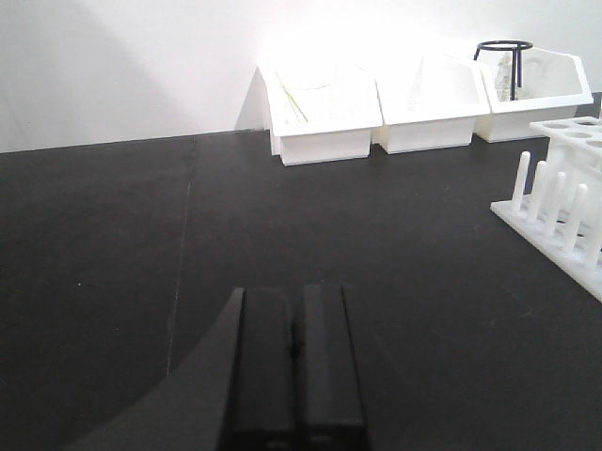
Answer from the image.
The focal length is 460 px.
Give the depth of the point at (269, 174) relative to the camera. (in cm) Just the number.
Answer: 65.3
Give the depth of the point at (52, 129) relative to the camera. (in cm) Just the number.
Answer: 80.6
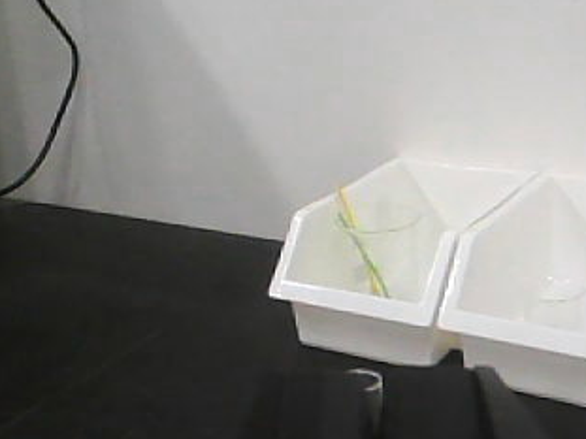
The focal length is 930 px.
Give the depth of the point at (264, 411) relative to the camera. (in cm) Just the number.
Answer: 10.8
Give the depth of the point at (59, 227) relative to the camera. (in cm) Just the number.
Answer: 120.2
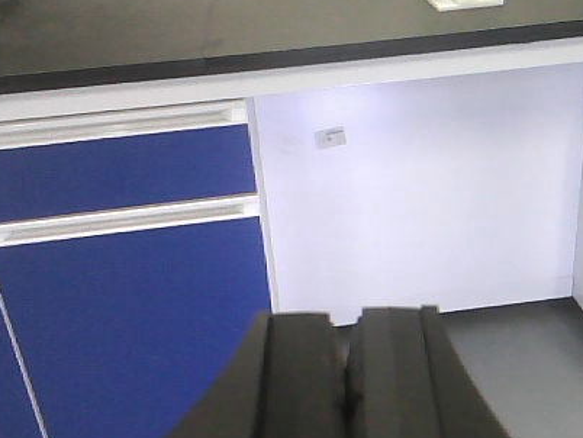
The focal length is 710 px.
Give the depth of the point at (421, 160) relative to the camera. (in cm) Just the number.
Answer: 142.1
Give the depth of the point at (139, 137) relative to the camera. (in cm) Just the number.
Answer: 98.7
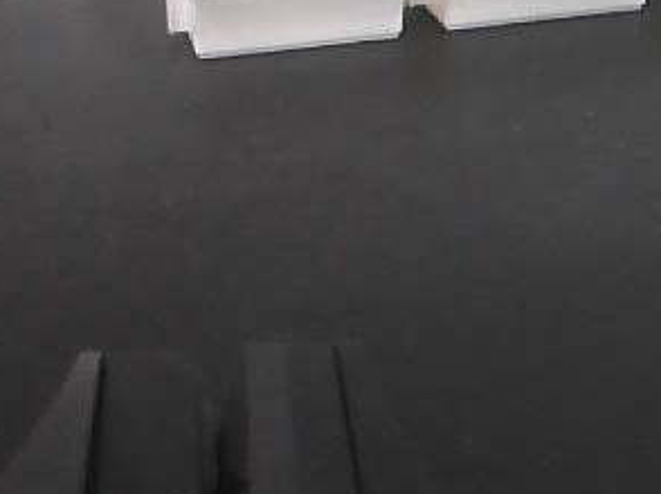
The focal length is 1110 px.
Give the depth of the point at (252, 207) relative to the camera. (in cm) Just the number.
Answer: 51.0
Give the depth of the point at (160, 209) relative to the camera. (in cm) Just the number.
Answer: 50.9
